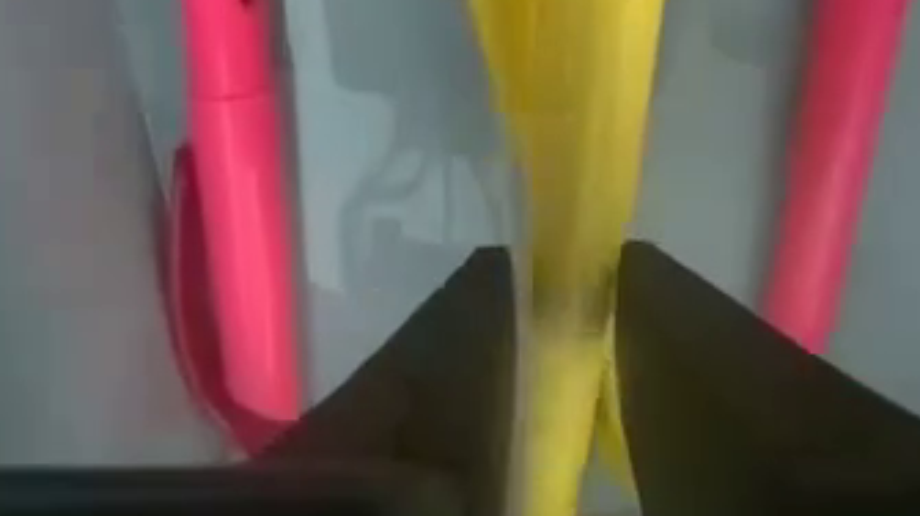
end effector tip to the yellow marker at (578,15) distance - 1.4 inches.
